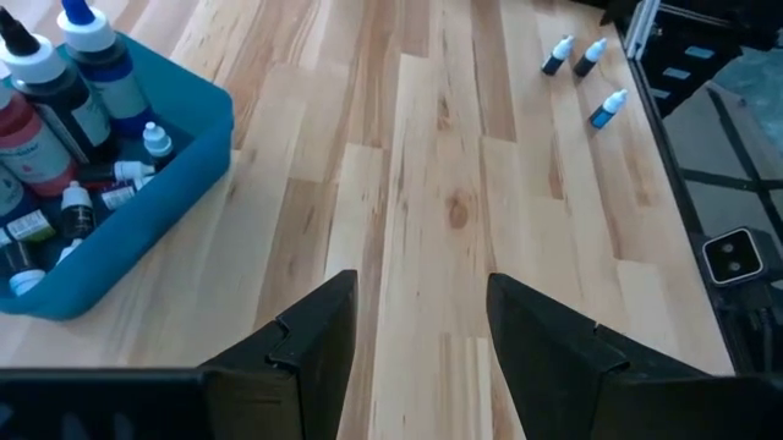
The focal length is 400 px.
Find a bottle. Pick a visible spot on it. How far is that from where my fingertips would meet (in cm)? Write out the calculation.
Where the fingertips would meet: pixel (431, 293), depth ≈ 11.0 cm
Bottle: pixel (96, 48), depth ≈ 26.2 cm
Forward = object depth − fingertip depth = 26.2 − 11.0 = 15.2 cm
Right of the fingertips ≈ -21.0 cm
Down from the fingertips ≈ -13.7 cm
Distance = √(forward² + right² + down²) = √(15.2² + (-21.0)² + (-13.7)²) = 29.3 cm
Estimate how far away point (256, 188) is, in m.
0.338
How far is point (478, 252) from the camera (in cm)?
35.5
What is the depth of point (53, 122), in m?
0.262
